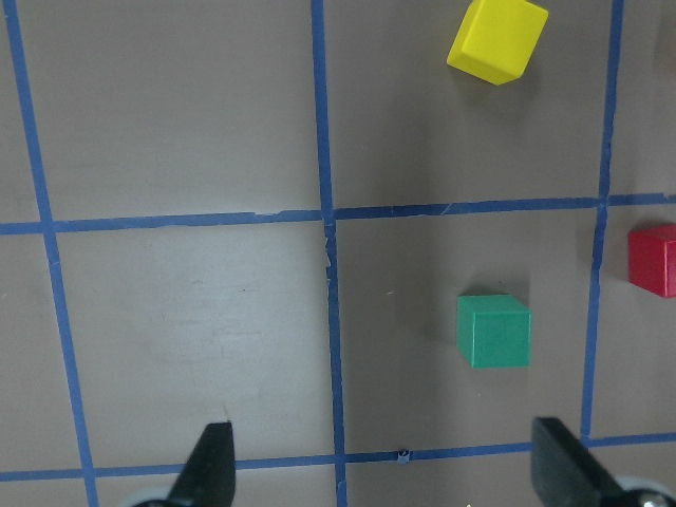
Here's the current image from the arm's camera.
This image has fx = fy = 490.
### Dragging the green block at <493, 322> to the right in the image: toward the centre or away from the centre?
away from the centre

### A card covers exactly one half of the image, right or left. Which half must it be if the green block at <493, 322> is showing?
left

### From the camera's view, does putting your hand on the right side of the yellow block at <499, 34> and pushing move the yellow block at <499, 34> toward the red block at <651, 245>?
no

### If a box is put right beside the red block at <651, 245> on its left-hand side in the picture, is it horizontally closer to the yellow block at <499, 34> than the red block at <651, 245> is?
yes

